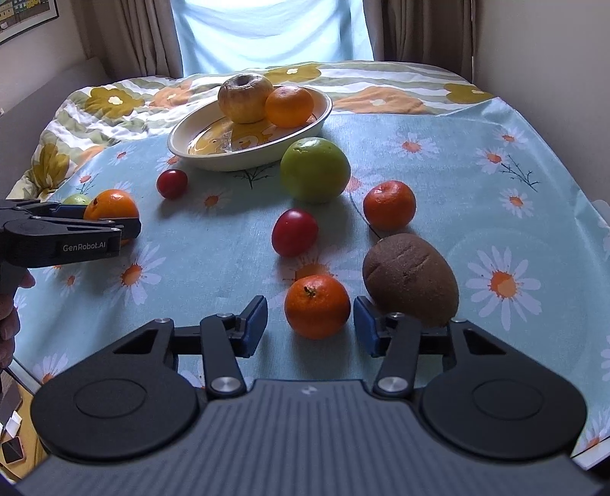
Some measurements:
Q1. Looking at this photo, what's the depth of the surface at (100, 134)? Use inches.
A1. 35.4 in.

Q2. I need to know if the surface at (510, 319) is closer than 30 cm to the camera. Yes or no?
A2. Yes.

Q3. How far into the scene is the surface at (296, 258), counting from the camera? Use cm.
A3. 20.0 cm.

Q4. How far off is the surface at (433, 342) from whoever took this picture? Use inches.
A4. 3.3 in.

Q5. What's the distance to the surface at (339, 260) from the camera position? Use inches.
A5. 7.7 in.

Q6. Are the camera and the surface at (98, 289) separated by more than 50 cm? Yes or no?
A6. No.

